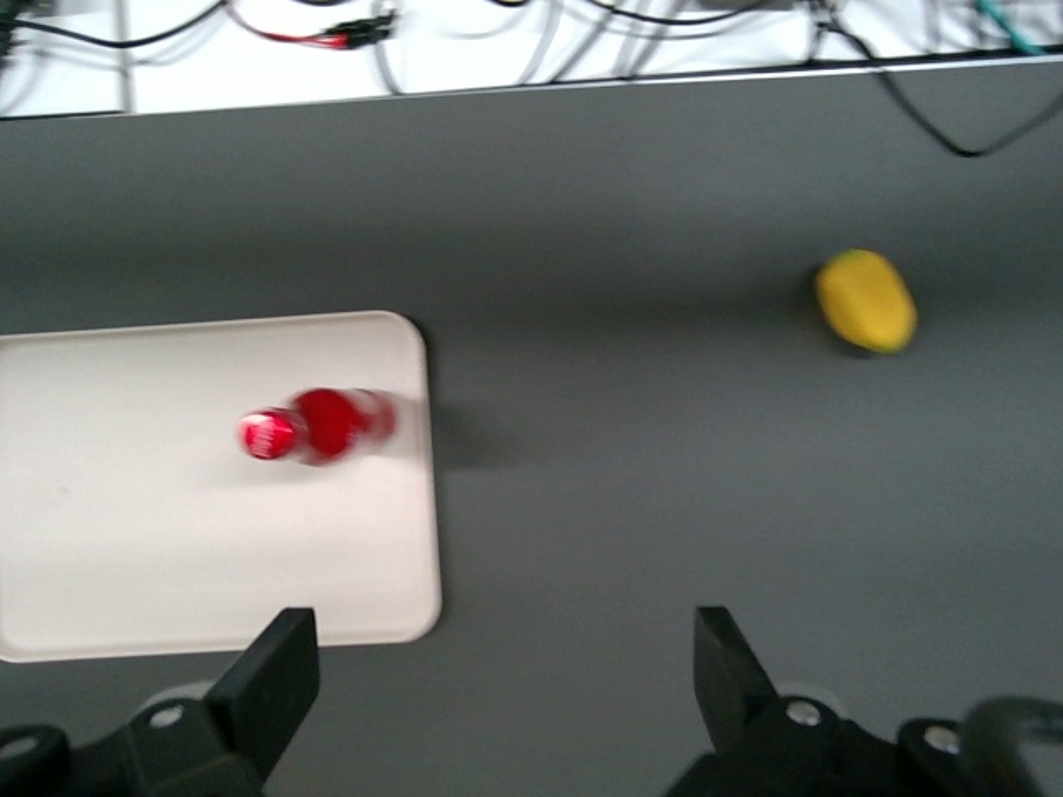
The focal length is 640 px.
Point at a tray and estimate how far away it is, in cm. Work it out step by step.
Position in the image: (148, 533)
Edge pixels: (205, 325), (222, 650)
Apparent size = sqrt((222 - 205)**2 + (650 - 325)**2) = 325 px
Real size ~ 26.9 cm
Depth = focal length * real size / apparent size = 640 * 26.9 / 325 = 53.0 cm
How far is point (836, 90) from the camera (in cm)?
52.2
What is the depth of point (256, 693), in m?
0.110
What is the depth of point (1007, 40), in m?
0.524
